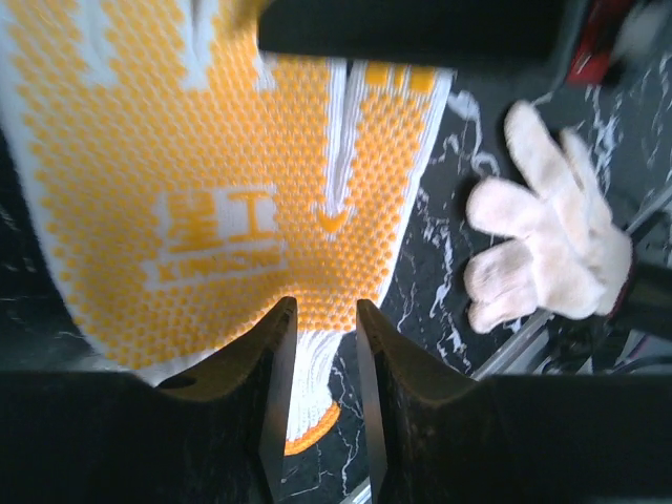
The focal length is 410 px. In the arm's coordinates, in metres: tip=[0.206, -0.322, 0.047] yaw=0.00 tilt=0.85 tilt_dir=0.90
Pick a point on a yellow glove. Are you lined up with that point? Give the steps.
Yellow glove: pixel (210, 189)
Where the gripper would land, going straight down: (298, 292)
Offset right in the image: about -0.032 m
Offset up in the image: about 0.042 m
Image right, in the arm's axes = (cos(yaw), sin(yaw)) = (cos(0.00), sin(0.00)) = (1.000, 0.000)
Image up, in the arm's axes = (-sin(yaw), cos(yaw)) = (0.000, 1.000)
Move = offset right * image right + offset up * image up = -0.032 * (1.000, 0.000) + 0.042 * (0.000, 1.000) = (-0.032, 0.042) m
Goal = tip + move = (0.206, -0.322) + (-0.032, 0.042) = (0.174, -0.280) m
Distance to move = sqrt((-0.032)^2 + 0.042^2) = 0.053 m
Lined up (within 0.02 m)? 0.053 >= 0.02, so no
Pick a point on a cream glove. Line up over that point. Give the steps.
Cream glove: pixel (546, 247)
Where the gripper would land, going straight down: (298, 292)
Offset right in the image: about 0.196 m
Offset up in the image: about -0.006 m, ignoring height (the point only appears above the landing spot because of the viewpoint)
Image right, in the arm's axes = (cos(yaw), sin(yaw)) = (cos(0.00), sin(0.00)) = (1.000, 0.000)
Image up, in the arm's axes = (-sin(yaw), cos(yaw)) = (0.000, 1.000)
Move = offset right * image right + offset up * image up = 0.196 * (1.000, 0.000) + (-0.006) * (0.000, 1.000) = (0.196, -0.006) m
Goal = tip + move = (0.206, -0.322) + (0.196, -0.006) = (0.402, -0.328) m
Distance to move = sqrt(0.196^2 + (-0.006)^2) = 0.196 m
Lined up already (within 0.02 m)? 0.196 >= 0.02, so no
